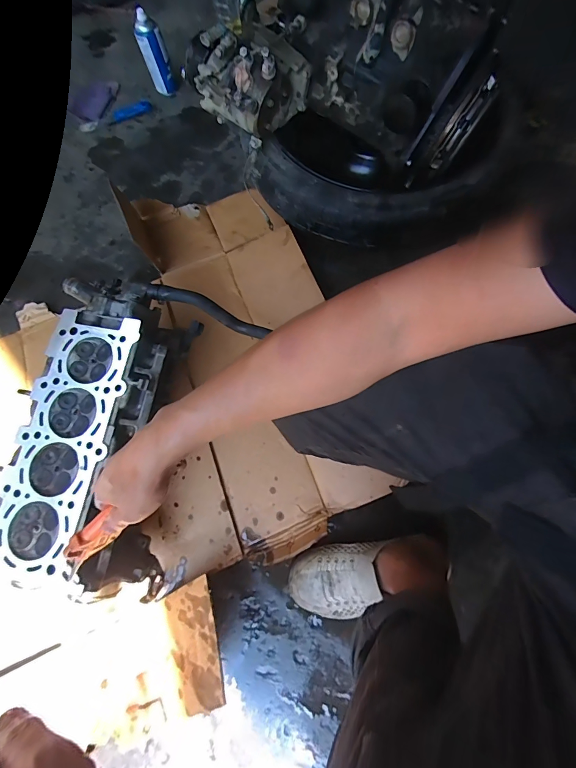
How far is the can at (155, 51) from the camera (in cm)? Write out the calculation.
Edge pixels: (137, 6), (170, 96)
Physical size across the line of sight ≈ 25.8 cm
Size in the image = √((170 − 137)² + (96 − 6)²) = 96 px
Focal length ≈ 360 px
Distance = focal length × physical size / size in the image = 360 × 25.8 / 96 = 96.8 cm
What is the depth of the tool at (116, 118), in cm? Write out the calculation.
Edge pixels: (80, 127), (152, 104)
Physical size across the line of sight ≈ 21.1 cm
Size in the image = √((152 − 80)² + (127 − 104)²) = 76 px
Distance = focal length × physical size / size in the image = 360 × 21.1 / 76 = 99.9 cm
